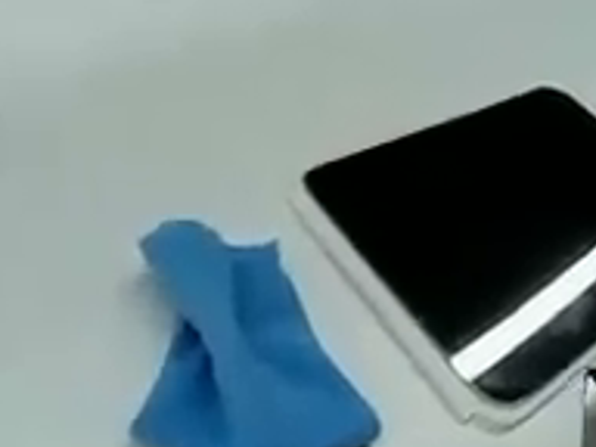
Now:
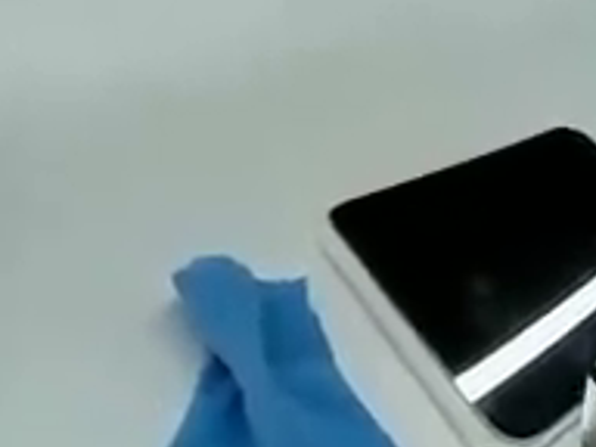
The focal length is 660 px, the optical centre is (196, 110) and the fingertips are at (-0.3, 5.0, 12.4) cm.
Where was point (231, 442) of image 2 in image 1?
[201, 407]
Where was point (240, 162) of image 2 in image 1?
[212, 130]
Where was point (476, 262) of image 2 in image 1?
[457, 224]
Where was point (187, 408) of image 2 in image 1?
[157, 375]
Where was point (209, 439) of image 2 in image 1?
[179, 405]
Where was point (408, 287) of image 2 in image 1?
[385, 250]
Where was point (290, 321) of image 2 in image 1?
[262, 285]
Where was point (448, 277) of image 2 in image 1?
[428, 240]
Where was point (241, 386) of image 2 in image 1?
[210, 350]
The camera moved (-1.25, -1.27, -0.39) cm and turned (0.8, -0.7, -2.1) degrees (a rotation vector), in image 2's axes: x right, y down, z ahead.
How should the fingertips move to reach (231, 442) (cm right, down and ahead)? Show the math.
Same point in image 1: (201, 407)
Lens distortion: too large to triangulate
Depth by eye ≈ 23.7 cm
Right of the camera ≈ 1.4 cm
Down from the camera ≈ 13.1 cm
From the fingertips = (right, down, depth) - fingertips = (1.4, 13.1, 23.7) - (-0.3, 5.0, 12.4) = (1.7, 8.1, 11.3) cm
Would closing now pinch that exact spot? no
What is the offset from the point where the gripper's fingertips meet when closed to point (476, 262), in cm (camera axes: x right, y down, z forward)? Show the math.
Same point in image 1: (457, 224)
Lens distortion: too large to triangulate
Depth by eye ≈ 33.0 cm
Right of the camera ≈ 15.3 cm
Down from the camera ≈ 8.3 cm
From the fingertips = (right, down, depth) - fingertips = (15.3, 8.3, 33.0) - (-0.3, 5.0, 12.4) = (15.6, 3.3, 20.6) cm
Would closing now pinch that exact spot? no
